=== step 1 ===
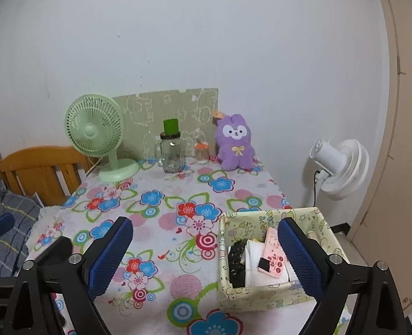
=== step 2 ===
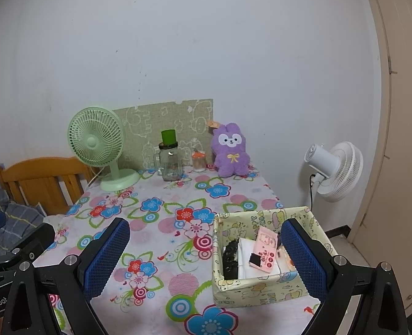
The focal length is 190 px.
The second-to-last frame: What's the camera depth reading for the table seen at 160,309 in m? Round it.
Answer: About 0.24 m.
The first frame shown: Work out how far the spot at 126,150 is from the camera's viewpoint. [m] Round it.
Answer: 0.78 m from the camera.
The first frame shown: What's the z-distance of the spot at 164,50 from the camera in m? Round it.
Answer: It's roughly 0.61 m from the lens.
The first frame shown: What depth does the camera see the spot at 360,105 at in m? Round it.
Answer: 0.73 m.
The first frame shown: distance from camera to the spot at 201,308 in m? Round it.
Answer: That's 0.25 m.
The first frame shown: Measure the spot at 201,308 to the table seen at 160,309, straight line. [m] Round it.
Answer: Approximately 0.07 m.
